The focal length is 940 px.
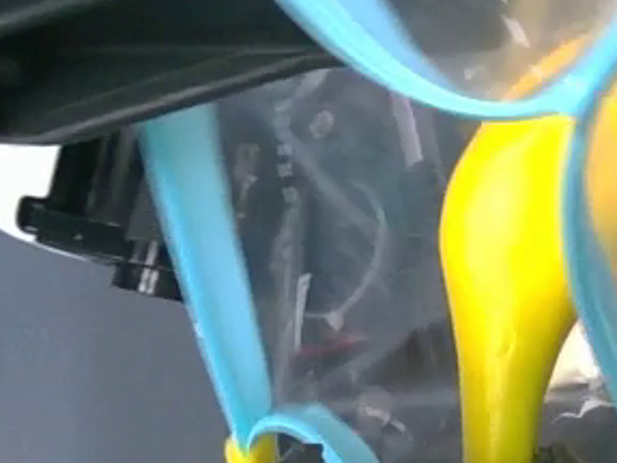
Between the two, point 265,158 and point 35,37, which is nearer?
point 35,37

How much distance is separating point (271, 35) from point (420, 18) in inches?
0.90

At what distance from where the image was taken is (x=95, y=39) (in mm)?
147

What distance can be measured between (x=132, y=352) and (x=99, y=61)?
1.421ft

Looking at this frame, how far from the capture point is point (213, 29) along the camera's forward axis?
141 millimetres

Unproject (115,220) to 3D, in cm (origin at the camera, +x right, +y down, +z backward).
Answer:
(-6.5, -0.3, -33.5)

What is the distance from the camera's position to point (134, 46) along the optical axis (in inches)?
5.77

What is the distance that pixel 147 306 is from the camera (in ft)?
1.853

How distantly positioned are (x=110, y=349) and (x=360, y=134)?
27.5 cm

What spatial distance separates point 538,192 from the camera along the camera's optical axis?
0.133 metres

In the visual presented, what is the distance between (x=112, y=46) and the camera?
5.80 inches

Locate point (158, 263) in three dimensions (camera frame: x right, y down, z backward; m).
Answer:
(-0.050, 0.012, -0.331)

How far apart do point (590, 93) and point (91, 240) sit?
23.8 cm

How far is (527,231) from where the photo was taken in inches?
5.27

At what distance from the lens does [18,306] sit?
27.19 inches

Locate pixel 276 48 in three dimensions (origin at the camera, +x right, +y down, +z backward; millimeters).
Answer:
(-4, -26, -140)

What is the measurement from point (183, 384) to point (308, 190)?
0.178 m

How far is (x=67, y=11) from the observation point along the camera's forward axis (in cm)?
13.0

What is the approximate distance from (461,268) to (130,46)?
59 millimetres

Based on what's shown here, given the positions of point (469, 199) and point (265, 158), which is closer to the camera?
point (469, 199)
